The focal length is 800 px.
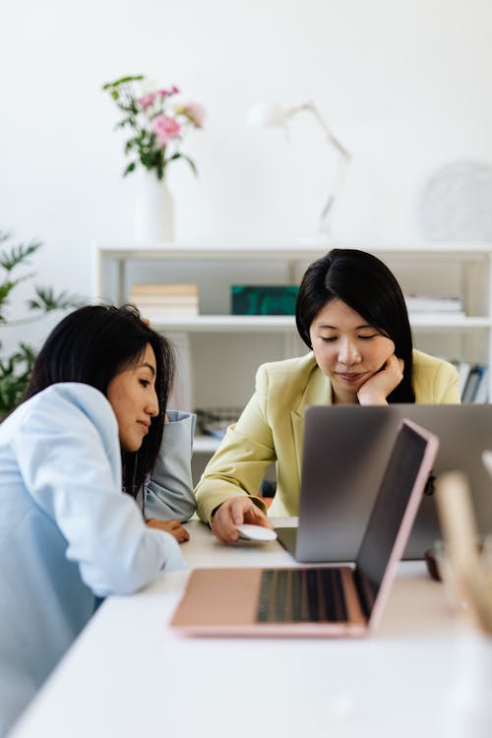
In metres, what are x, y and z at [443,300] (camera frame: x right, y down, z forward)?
(0.69, -0.24, 2.82)

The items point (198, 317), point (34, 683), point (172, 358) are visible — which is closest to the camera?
point (34, 683)

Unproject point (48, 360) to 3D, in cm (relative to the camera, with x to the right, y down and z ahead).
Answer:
(-31, -1, 128)

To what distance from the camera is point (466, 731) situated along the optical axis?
65cm

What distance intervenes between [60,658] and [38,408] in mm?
355

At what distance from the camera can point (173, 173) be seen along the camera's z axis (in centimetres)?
304

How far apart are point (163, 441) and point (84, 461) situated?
0.49m

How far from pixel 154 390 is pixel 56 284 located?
5.73 ft

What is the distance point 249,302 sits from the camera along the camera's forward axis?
2850 millimetres

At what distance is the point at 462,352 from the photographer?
3.09m

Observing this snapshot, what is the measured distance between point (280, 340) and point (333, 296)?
1514mm

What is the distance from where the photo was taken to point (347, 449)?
106cm

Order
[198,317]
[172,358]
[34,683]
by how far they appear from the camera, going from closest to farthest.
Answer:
[34,683] → [172,358] → [198,317]

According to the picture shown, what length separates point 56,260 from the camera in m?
3.07

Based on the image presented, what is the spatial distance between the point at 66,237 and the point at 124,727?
102 inches

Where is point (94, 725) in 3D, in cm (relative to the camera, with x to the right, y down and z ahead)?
(-13, 30, 67)

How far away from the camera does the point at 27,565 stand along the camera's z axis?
3.66 feet

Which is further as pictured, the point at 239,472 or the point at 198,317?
the point at 198,317

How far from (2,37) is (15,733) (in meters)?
2.95

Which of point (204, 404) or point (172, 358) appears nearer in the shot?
point (172, 358)

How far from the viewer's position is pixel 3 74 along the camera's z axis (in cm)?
306

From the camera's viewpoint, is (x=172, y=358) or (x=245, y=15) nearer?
(x=172, y=358)

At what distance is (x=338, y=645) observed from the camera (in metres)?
0.83
